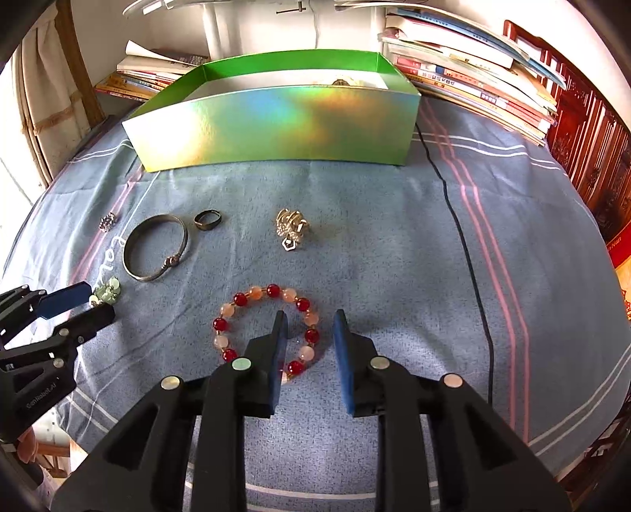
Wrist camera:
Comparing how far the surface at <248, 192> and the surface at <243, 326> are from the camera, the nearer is the surface at <243, 326>.
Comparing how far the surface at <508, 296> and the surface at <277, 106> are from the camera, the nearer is the surface at <508, 296>.
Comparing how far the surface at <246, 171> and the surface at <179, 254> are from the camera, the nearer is the surface at <179, 254>.
